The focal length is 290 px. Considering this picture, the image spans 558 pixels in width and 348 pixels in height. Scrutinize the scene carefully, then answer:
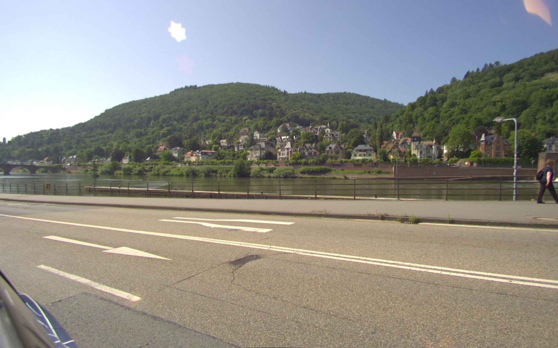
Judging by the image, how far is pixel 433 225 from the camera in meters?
8.88

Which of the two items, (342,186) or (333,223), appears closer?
(333,223)

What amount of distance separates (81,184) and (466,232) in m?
26.1

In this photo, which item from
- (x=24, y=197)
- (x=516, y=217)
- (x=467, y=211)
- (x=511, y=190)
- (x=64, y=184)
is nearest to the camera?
(x=516, y=217)

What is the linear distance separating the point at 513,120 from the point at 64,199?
28.8 meters

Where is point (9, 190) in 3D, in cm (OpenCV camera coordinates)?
(-2801, 178, 3057)

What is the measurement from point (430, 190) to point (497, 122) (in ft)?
16.1

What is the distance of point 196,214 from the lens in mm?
13539

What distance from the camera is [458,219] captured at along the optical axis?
9.05 metres

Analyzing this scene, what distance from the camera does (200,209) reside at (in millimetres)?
14184

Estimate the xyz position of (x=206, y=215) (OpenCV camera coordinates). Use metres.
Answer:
(-2.94, 1.81, 12.57)

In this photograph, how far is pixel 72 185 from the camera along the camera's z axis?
24.1 metres

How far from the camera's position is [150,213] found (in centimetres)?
1430

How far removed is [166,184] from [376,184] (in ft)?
43.2

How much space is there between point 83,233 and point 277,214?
662cm

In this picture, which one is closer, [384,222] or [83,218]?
[384,222]

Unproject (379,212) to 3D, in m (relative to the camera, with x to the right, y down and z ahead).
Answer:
(3.83, 1.40, 10.56)

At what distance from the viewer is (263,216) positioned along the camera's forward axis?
39.6 feet

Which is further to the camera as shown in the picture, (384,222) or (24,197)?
(24,197)

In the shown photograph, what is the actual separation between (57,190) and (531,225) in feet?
103

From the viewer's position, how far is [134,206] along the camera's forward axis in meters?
16.5

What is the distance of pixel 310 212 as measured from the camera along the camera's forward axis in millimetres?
11730

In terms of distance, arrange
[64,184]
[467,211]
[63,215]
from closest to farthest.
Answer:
[467,211] < [63,215] < [64,184]
